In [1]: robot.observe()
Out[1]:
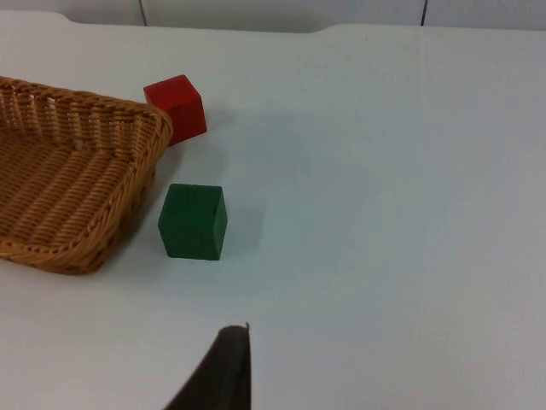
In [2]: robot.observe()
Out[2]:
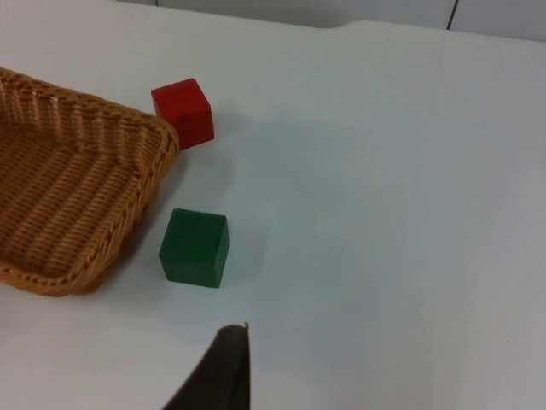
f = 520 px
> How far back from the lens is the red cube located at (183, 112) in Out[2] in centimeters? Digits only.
52.3
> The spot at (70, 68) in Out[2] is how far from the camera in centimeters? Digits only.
63.1
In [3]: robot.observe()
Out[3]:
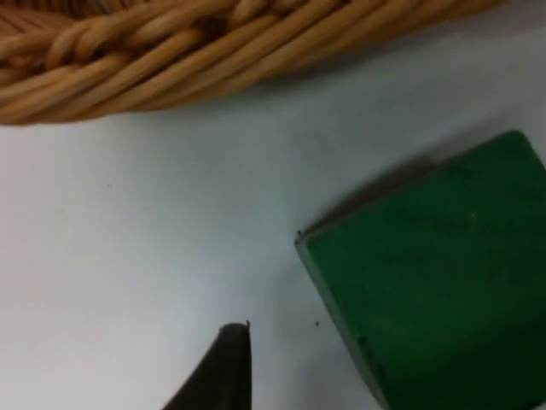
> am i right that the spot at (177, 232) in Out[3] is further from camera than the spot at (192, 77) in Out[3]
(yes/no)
Yes.
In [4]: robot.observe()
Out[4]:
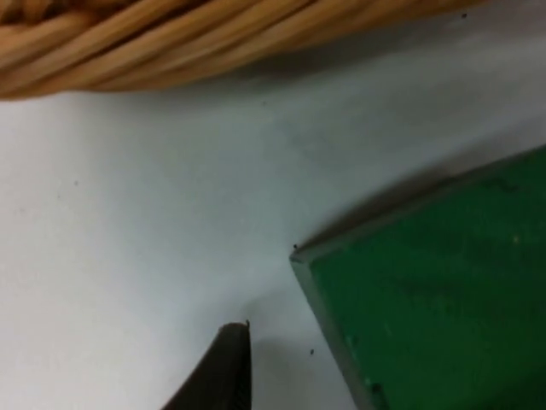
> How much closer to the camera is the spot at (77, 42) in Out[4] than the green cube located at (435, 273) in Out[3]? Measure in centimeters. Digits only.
3.6
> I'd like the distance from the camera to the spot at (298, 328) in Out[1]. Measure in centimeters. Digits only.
42.8
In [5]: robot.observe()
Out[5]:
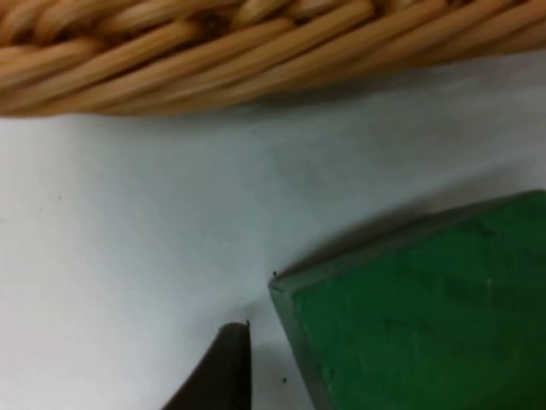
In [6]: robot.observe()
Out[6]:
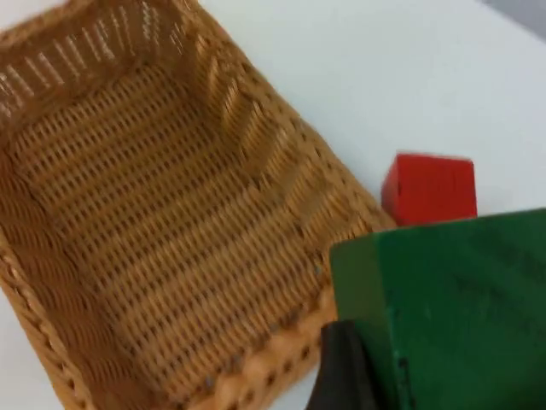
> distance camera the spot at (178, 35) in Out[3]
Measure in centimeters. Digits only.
8.5
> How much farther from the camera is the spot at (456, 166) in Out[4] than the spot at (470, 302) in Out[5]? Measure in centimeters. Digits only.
4.7
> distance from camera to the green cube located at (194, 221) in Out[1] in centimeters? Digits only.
44.4
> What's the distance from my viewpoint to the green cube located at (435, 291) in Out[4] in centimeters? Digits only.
8.2
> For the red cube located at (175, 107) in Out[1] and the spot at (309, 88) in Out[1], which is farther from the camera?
spot at (309, 88) in Out[1]
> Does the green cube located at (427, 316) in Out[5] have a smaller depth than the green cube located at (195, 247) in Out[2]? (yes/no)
Yes.
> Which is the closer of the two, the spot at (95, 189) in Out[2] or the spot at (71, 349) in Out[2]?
spot at (71, 349) in Out[2]
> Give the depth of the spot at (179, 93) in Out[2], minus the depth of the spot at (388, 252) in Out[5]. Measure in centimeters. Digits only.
45.0
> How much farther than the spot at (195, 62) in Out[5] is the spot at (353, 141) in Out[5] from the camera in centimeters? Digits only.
6.8
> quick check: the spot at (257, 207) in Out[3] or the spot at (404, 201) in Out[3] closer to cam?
spot at (404, 201) in Out[3]
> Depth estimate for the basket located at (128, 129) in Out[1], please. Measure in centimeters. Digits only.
53.2
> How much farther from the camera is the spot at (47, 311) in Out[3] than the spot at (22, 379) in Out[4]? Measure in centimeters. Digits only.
2.2
